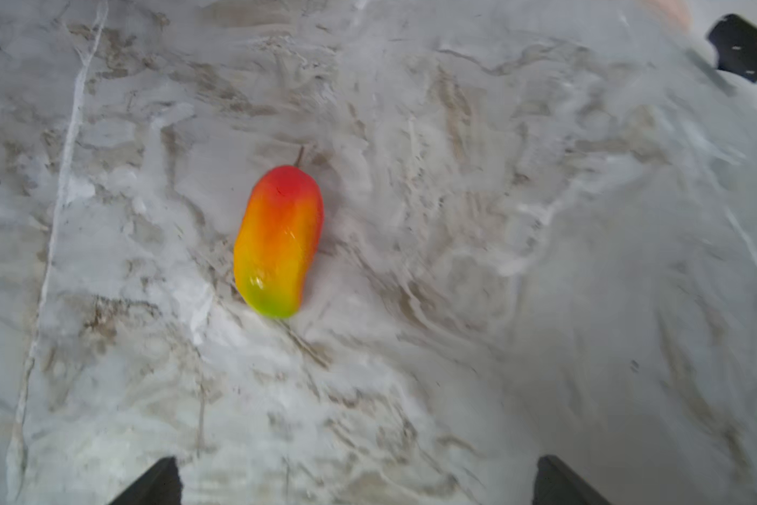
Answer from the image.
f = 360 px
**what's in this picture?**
A shiny red, orange and yellow mango-like fruit, possibly a fake one, lies on a grey and brown marbled surface, with dark gripper tips at the bottom edge.

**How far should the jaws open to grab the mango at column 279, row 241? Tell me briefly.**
My estimate is 4.2cm.

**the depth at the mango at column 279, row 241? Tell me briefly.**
Roughly 18.9cm from the viewpoint.

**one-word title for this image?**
Fruit

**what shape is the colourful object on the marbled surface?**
It's an elongated, rounded oval.

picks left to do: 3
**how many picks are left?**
3 picks

